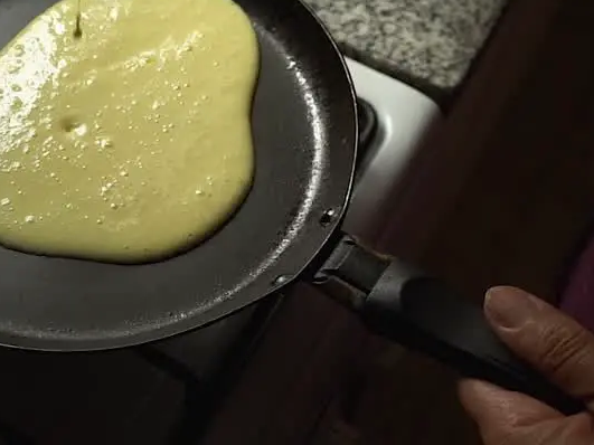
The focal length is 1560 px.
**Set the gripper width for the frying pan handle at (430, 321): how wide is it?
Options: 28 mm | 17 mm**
28 mm

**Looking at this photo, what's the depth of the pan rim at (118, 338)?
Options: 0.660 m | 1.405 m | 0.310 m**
0.660 m

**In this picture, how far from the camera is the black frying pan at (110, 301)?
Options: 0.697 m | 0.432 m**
0.697 m

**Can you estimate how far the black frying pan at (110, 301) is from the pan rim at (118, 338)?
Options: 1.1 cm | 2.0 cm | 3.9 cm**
3.9 cm

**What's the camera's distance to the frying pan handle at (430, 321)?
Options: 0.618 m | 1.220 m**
0.618 m

